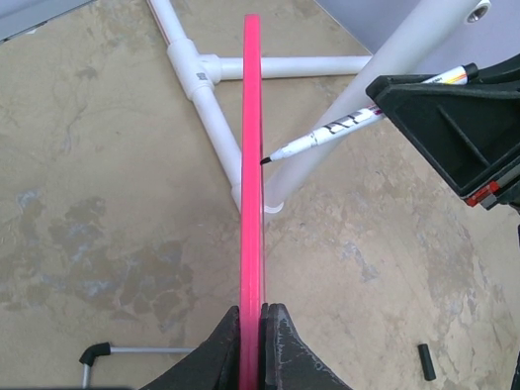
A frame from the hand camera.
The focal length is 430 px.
1. Is the marker at (365, 116) at a distance of less than 300 mm from the tips of the gripper fingers? Return a boolean.
True
